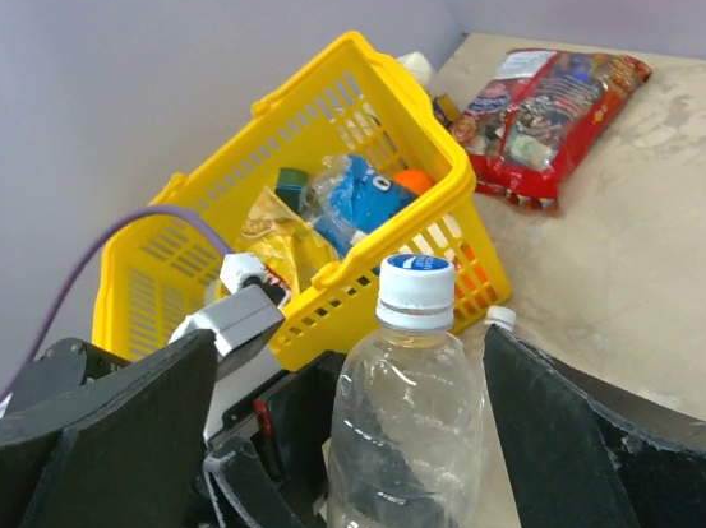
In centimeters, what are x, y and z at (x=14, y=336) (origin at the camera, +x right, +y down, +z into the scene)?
(-48.4, 10.3, 70.8)

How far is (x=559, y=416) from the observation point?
0.298 feet

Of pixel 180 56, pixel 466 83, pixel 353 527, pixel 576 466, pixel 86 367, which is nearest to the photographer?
pixel 576 466

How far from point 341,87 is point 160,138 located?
0.266 metres

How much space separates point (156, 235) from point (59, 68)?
23.0 cm

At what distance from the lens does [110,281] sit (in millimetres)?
637

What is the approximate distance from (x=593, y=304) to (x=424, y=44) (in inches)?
22.07

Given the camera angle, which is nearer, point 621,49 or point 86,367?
point 86,367

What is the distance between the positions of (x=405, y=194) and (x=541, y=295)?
191 mm

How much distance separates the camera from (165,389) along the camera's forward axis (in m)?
0.105

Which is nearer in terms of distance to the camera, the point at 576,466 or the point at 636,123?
the point at 576,466

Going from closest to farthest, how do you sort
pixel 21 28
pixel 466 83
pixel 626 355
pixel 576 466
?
pixel 576 466, pixel 626 355, pixel 21 28, pixel 466 83

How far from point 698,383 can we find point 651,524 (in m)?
0.464

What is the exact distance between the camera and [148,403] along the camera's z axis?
0.318ft

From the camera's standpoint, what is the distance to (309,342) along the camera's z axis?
1.596 feet

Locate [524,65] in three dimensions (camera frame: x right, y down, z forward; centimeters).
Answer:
(22.7, -26.4, 67.0)

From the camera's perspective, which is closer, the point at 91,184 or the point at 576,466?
the point at 576,466

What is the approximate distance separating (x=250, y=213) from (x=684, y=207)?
0.456 m

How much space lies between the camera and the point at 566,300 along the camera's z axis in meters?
0.542

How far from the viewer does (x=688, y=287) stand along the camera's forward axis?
47.9cm

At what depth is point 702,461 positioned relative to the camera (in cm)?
5.4

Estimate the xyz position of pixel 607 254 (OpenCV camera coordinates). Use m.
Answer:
(0.275, -0.010, 0.541)

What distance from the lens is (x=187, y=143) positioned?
2.365 ft
